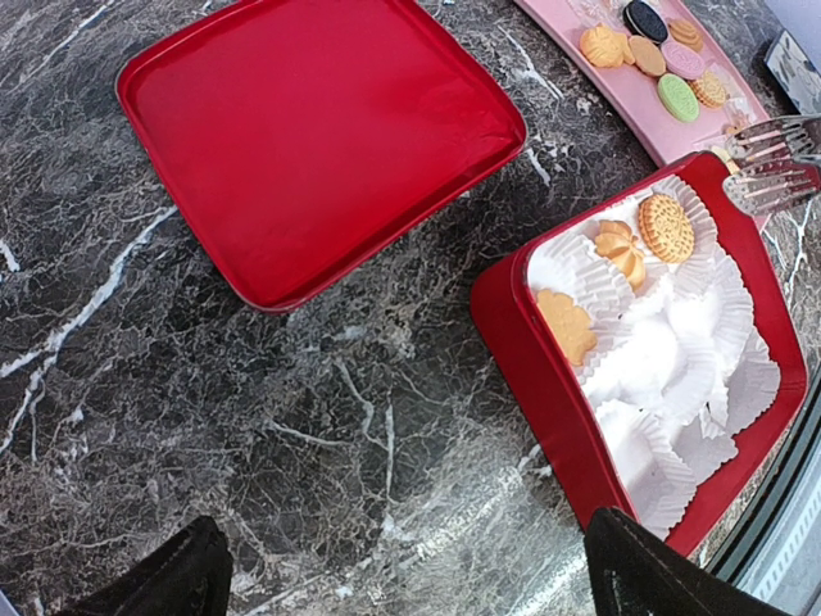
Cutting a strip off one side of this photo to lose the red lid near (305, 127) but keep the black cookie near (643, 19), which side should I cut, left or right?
left
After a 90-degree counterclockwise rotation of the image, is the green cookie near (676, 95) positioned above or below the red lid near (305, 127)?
above
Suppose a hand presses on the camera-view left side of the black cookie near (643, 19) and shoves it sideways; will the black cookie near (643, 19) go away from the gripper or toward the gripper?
away from the gripper
